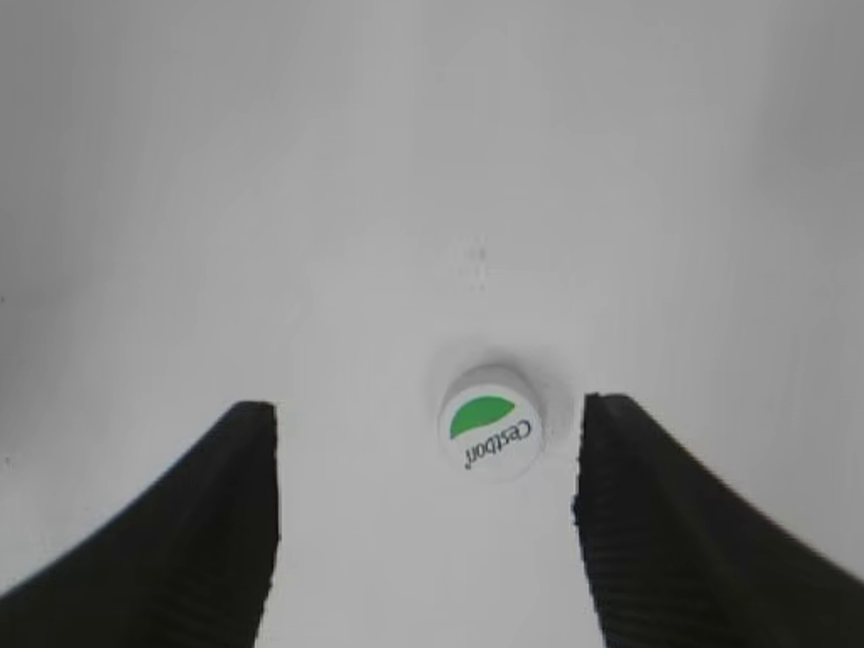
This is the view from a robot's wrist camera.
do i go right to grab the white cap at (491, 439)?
yep
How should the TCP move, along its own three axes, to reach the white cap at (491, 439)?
right by 2.0cm, then down by 6.7cm, then forward by 10.1cm
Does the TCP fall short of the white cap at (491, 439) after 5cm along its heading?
yep
